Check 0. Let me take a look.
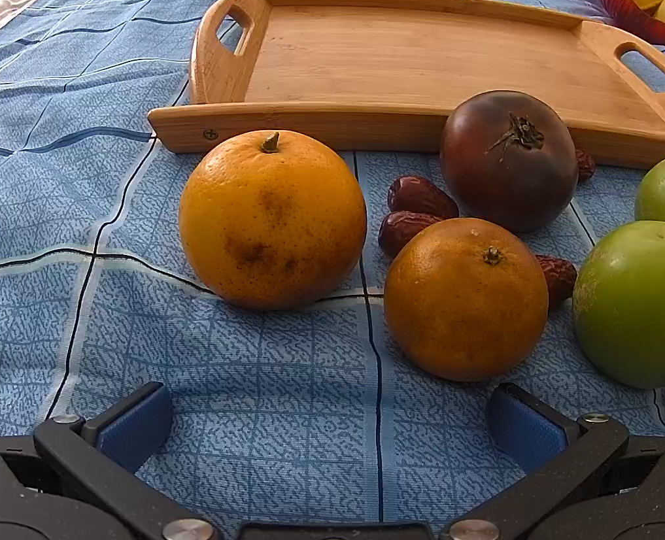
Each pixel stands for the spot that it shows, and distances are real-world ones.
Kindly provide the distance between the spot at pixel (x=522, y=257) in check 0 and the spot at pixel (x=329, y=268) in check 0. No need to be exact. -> 6 cm
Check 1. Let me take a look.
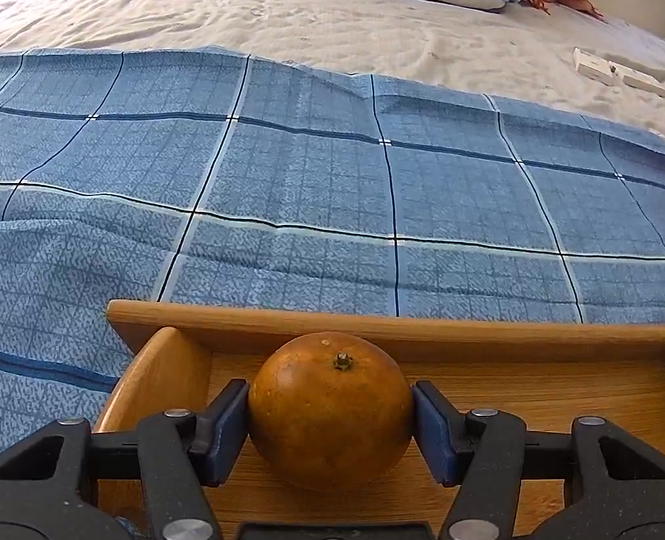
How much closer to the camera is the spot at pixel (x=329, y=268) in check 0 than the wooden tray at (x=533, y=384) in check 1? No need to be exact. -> 5 cm
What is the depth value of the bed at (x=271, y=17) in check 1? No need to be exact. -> 56 cm
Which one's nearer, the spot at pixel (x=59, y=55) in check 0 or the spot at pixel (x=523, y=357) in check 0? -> The spot at pixel (x=523, y=357) in check 0
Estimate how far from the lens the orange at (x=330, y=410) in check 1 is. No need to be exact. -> 13 cm
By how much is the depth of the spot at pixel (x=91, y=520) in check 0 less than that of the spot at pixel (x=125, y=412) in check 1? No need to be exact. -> 9 cm
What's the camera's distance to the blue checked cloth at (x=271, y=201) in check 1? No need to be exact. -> 27 cm
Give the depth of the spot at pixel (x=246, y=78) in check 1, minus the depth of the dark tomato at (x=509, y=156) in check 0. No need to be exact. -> 18 cm
